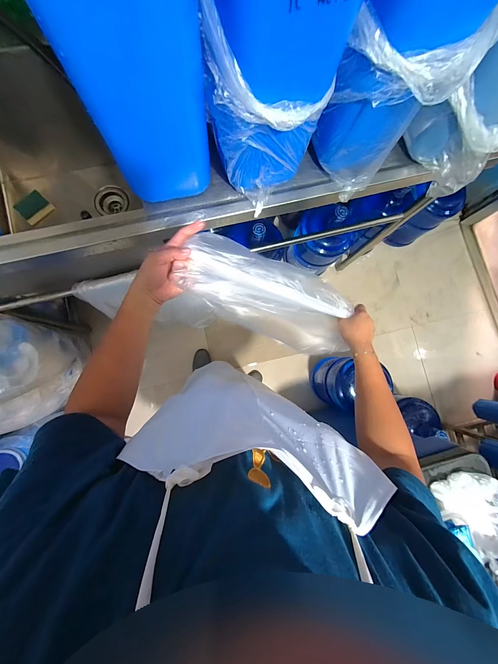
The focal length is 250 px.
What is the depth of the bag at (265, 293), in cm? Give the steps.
Endpoints: (176, 275), (348, 348)
True size: about 36.4 cm
Size in the image = sqrt((348 - 176)^2 + (348 - 275)^2) = 187 px
Depth = focal length * true size / size in the image = 250 * 36.4 / 187 = 48.7 cm
